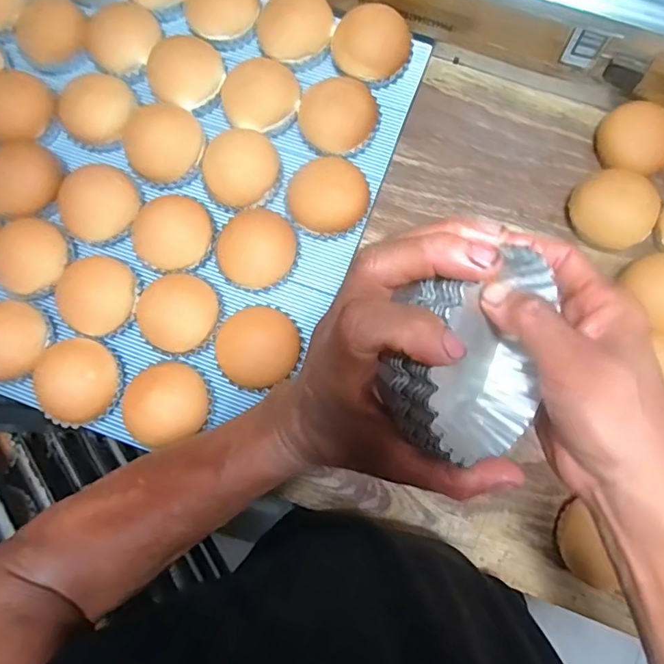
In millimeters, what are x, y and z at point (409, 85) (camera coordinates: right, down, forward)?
(100, -317, 654)

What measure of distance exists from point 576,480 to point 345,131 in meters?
0.482

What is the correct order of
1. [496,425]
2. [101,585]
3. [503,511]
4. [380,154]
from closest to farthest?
[496,425], [101,585], [503,511], [380,154]

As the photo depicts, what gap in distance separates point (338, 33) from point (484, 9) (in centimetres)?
17.6

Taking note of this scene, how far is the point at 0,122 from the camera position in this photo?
2.046 feet

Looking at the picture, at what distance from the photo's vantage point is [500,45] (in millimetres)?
617

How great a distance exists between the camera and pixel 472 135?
0.672 meters

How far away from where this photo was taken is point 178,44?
24.94 inches

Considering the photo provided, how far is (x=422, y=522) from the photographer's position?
59.0 cm

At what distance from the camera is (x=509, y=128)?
2.180 feet

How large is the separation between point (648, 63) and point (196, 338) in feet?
1.973

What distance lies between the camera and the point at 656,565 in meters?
0.231

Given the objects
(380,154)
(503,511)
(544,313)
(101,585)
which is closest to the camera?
(544,313)

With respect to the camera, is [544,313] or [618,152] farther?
[618,152]

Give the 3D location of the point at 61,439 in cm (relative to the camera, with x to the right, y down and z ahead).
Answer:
(-42.0, 16.8, 81.9)

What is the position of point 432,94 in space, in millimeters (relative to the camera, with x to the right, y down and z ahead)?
(135, -318, 680)

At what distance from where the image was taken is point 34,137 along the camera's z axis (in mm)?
634

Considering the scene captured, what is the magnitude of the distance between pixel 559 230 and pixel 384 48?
312mm

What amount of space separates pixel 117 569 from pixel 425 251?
259 millimetres

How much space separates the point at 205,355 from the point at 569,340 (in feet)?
1.523

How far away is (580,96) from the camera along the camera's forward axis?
66.8 centimetres

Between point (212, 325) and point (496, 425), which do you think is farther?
point (212, 325)
